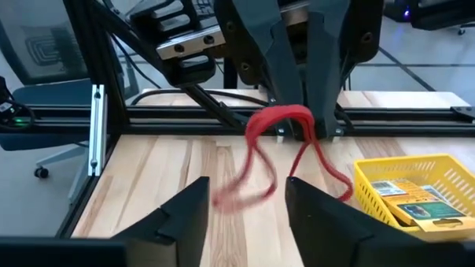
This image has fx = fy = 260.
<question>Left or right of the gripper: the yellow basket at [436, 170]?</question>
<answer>right</answer>
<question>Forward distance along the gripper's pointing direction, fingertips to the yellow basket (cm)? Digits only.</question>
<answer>25.0</answer>
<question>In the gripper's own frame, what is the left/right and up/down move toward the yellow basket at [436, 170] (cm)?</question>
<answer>right: 31.2 and down: 11.9</answer>
